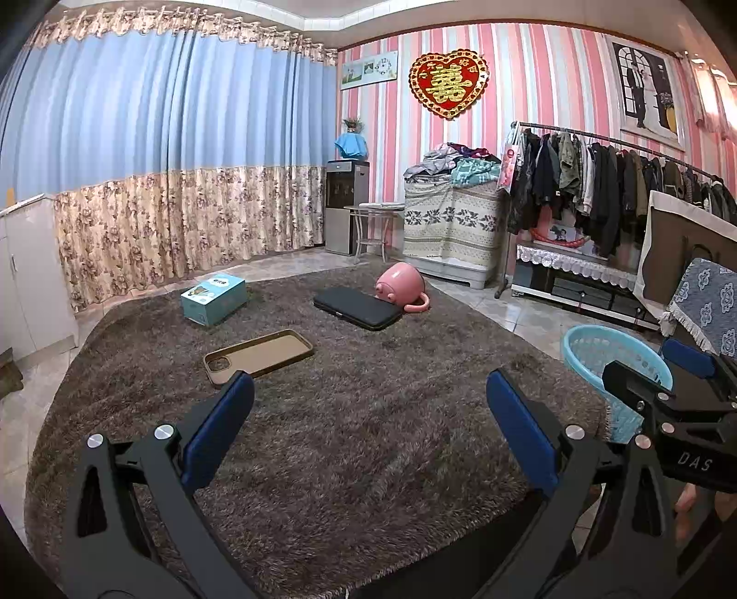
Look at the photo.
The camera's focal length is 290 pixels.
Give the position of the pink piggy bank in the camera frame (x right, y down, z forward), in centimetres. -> [5.6, -1.3, 49.5]
